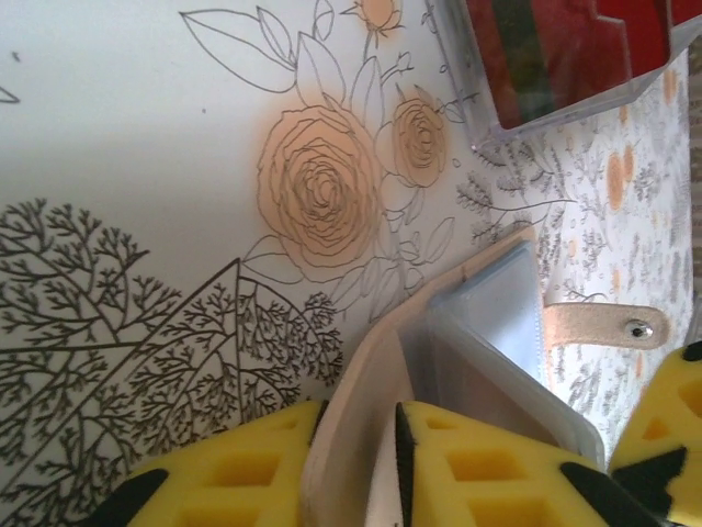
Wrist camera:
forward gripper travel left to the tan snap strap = 8.6 cm
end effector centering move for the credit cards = right 6.4 cm, up 7.4 cm
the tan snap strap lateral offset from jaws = right 10.7 cm
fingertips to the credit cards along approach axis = 7.6 cm
